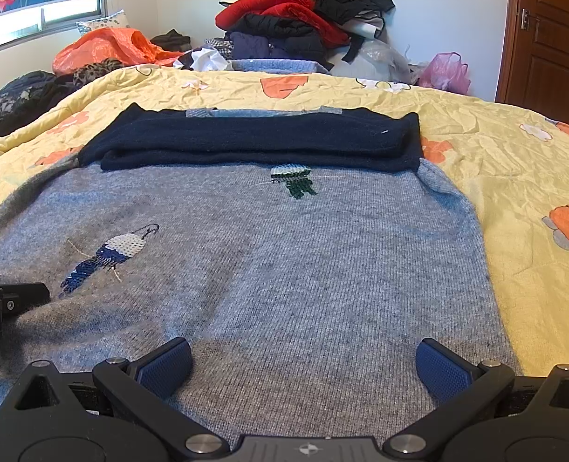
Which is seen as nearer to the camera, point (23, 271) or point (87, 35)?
point (23, 271)

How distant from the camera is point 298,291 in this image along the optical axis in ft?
0.563

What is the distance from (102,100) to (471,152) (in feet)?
2.149

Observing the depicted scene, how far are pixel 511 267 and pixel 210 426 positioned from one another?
0.623 feet

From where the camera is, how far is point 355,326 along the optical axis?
15.2 cm

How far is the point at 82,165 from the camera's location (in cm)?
33.4

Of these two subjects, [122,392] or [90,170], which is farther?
[90,170]

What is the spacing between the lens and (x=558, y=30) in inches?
54.32

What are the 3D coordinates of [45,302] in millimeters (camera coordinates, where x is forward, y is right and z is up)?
(168, -144, -39)

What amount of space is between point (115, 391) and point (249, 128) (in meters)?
0.320

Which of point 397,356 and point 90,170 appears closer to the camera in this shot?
point 397,356

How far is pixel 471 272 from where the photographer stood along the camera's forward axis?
17.3cm

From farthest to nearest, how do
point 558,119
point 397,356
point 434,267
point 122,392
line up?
point 558,119 > point 434,267 > point 397,356 > point 122,392

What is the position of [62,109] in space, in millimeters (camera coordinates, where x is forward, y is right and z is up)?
(577, -457, 258)

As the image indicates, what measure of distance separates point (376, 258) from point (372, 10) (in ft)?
6.835

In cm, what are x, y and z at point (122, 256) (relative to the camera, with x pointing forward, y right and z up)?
(20.4, -10.4, -1.4)

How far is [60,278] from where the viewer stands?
189 mm

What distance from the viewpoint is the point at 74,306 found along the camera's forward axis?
0.512 feet

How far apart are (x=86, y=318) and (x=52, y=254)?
3.49 inches

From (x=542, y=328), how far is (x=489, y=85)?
2.302 metres

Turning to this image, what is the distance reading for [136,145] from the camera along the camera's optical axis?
32.8 cm

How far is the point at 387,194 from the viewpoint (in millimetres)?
255

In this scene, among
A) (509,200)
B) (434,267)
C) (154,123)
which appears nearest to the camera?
(434,267)
